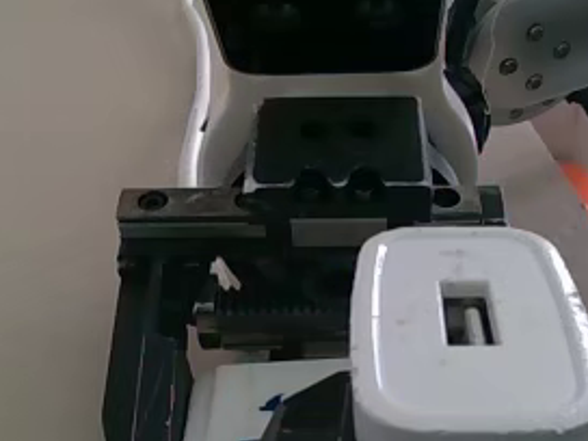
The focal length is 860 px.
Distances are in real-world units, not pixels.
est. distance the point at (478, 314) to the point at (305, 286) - 80 millimeters
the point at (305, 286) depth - 164 millimeters
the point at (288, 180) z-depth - 169 millimeters
